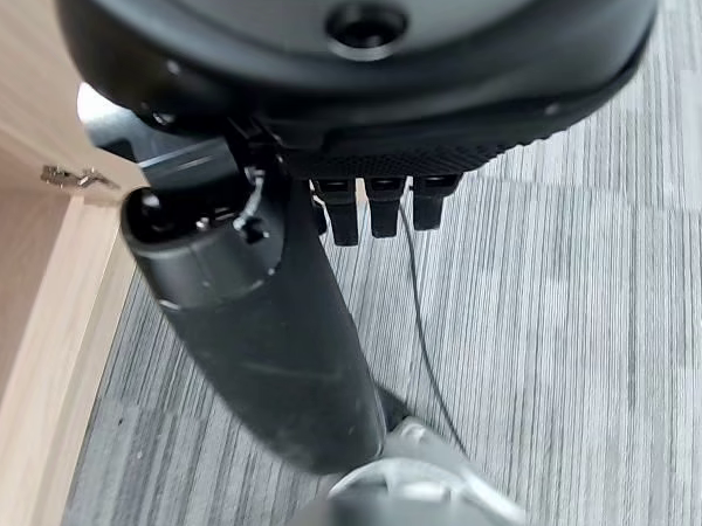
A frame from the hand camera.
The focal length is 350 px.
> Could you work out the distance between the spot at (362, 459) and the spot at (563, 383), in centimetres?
Around 57.5cm
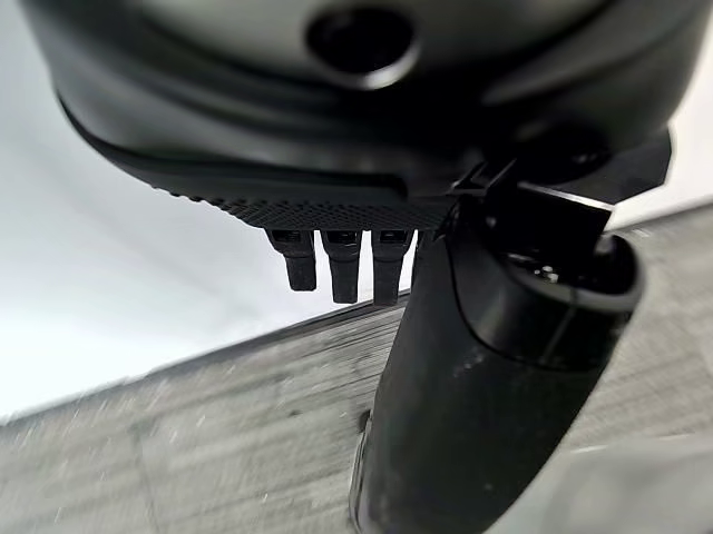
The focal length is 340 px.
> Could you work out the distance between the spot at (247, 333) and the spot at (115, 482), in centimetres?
Around 36.9cm
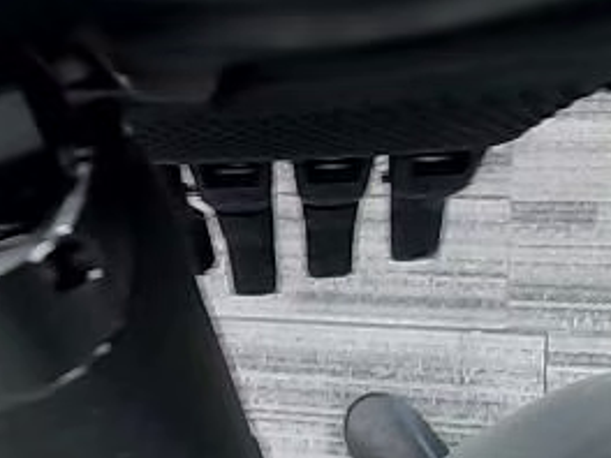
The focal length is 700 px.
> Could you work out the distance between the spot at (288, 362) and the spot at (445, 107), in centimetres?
Around 54.9cm
